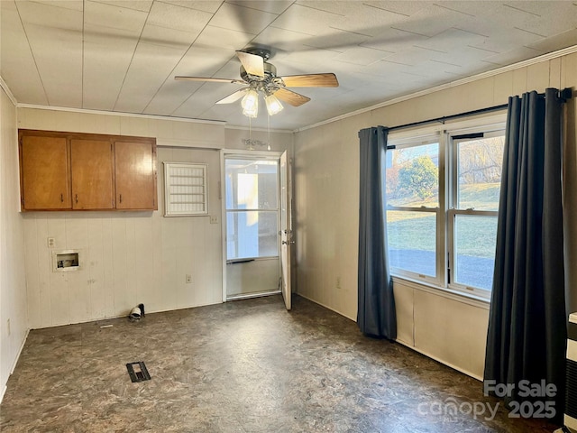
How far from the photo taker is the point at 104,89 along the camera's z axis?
11.2ft

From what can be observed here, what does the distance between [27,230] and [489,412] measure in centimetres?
468

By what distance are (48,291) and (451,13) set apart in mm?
4636

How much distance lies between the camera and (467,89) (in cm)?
308

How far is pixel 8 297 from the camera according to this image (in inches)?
124

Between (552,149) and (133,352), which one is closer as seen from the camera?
(552,149)

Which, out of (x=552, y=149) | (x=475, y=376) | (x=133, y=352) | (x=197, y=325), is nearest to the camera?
(x=552, y=149)

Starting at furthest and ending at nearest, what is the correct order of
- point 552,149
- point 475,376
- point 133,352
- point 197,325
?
point 197,325 → point 133,352 → point 475,376 → point 552,149

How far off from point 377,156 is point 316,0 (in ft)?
7.28

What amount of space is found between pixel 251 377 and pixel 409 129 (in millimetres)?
2673

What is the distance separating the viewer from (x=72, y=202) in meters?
4.17

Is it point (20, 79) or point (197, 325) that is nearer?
point (20, 79)

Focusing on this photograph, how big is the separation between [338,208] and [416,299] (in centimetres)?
154

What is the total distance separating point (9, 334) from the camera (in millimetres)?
3133

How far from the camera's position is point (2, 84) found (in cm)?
312

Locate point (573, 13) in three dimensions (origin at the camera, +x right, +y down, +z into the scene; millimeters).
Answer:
(1490, -1057, 1951)

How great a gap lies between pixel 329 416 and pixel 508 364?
1.31 m

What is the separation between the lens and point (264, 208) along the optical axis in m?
5.60

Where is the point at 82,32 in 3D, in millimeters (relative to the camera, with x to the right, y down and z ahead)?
(-1205, -1073, 2186)

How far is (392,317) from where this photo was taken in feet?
12.5

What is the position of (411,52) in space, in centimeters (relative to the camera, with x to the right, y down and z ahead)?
(83, -110, 252)

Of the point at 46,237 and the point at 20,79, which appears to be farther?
the point at 46,237

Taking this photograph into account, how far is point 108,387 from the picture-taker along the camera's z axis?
293cm
